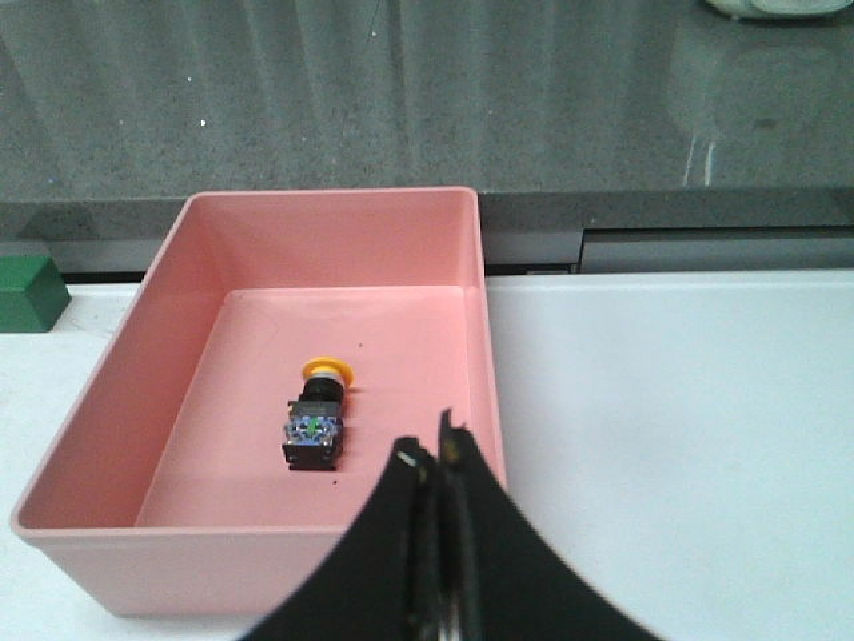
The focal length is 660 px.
- What horizontal-and-vertical displacement aligns the gripper with the pink bin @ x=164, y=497?
- 17.6 cm left; 20.3 cm down
- The yellow cap, left of the hand or right of it?
- left
- Find the distance between the pink bin and the camera.
- 43.9 cm
- Give the along-axis distance from the fingertip plane to the yellow cap.
- 34.1 cm
